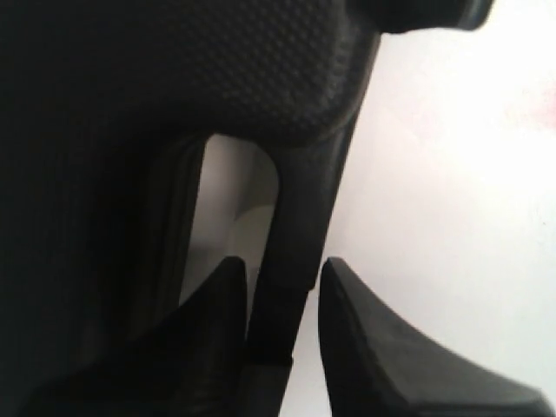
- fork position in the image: Not in the image.
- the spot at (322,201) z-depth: 9.8 centimeters.
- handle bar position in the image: (300,234)
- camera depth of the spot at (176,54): 7.3 centimeters.
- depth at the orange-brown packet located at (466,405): Not in this picture.
